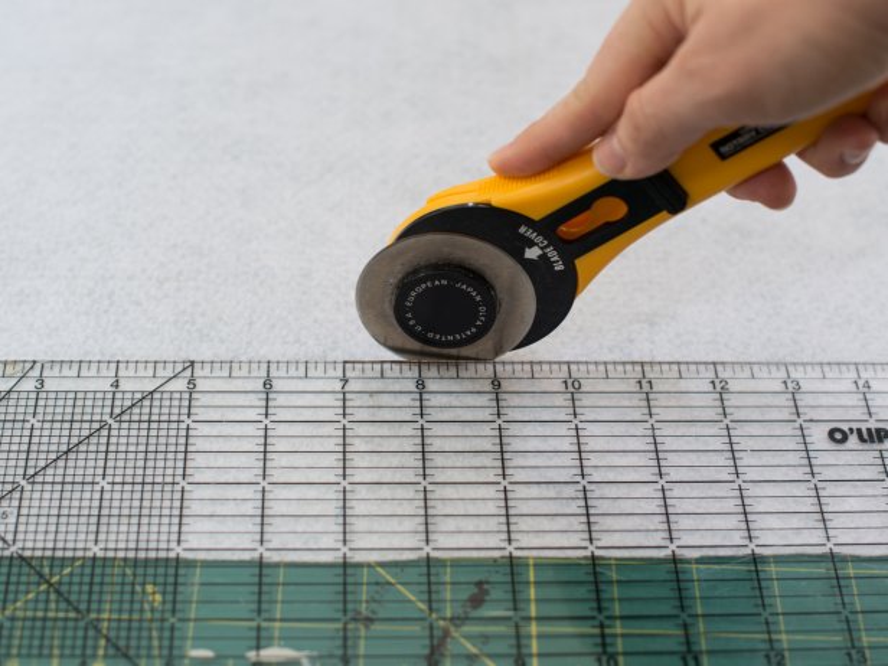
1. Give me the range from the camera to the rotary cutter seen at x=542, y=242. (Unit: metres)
0.394 m
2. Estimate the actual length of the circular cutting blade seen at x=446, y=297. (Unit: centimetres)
6.0 cm
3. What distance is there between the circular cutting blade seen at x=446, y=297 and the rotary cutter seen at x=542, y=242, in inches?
1.4 in
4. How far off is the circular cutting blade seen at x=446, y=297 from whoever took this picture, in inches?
15.9 in
